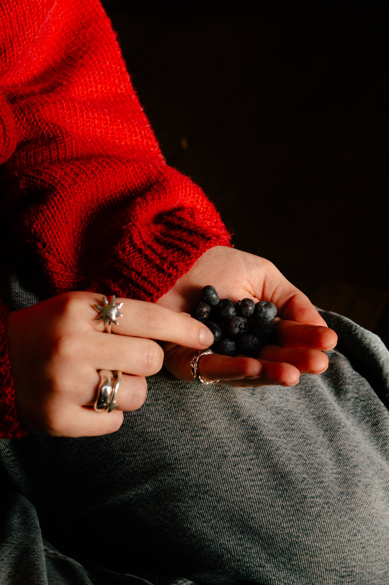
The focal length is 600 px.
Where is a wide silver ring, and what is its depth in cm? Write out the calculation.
Position in the image: (107, 391)
Edges: (102, 412), (112, 371)
Size in the image = √((112 − 102)² + (412 − 371)²) = 42 px
True size ≈ 2.5 cm
Distance = focal length × true size / size in the image = 600 × 2.5 / 42 = 35.7 cm
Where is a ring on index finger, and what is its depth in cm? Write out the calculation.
Position in the image: (109, 312)
Edges: (108, 332), (112, 295)
Size in the image = √((112 − 108)² + (332 − 295)²) = 37 px
True size ≈ 2.3 cm
Distance = focal length × true size / size in the image = 600 × 2.3 / 37 = 37.3 cm
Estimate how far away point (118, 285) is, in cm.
42.4
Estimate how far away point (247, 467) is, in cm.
41.4
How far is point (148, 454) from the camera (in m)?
0.412
